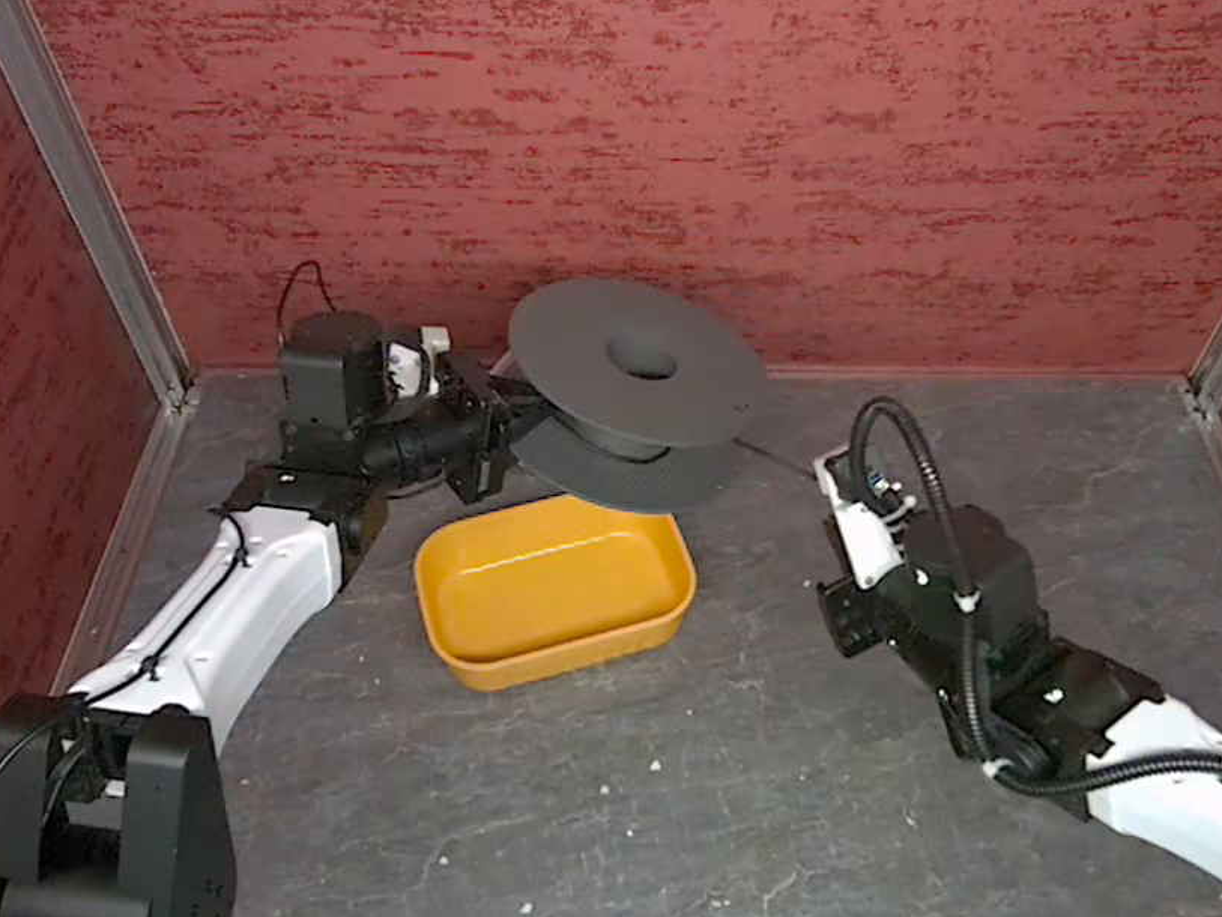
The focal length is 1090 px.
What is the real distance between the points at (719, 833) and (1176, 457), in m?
0.67
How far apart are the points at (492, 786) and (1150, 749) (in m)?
0.56
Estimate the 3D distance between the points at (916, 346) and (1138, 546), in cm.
32.1
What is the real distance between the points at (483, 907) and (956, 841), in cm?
39.2
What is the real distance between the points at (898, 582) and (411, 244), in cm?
66.7
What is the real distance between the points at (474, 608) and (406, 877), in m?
0.25
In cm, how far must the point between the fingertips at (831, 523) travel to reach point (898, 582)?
12.2
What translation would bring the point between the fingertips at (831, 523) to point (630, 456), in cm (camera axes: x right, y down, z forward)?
-15.2, -5.1, -0.6
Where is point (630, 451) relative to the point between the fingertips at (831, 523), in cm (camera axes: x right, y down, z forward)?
-15.2, -5.4, 0.2
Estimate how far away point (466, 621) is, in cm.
104.9
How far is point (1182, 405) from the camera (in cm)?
122.8
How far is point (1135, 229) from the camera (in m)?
1.10
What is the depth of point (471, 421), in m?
0.77
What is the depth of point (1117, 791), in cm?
55.8
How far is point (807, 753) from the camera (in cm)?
95.8
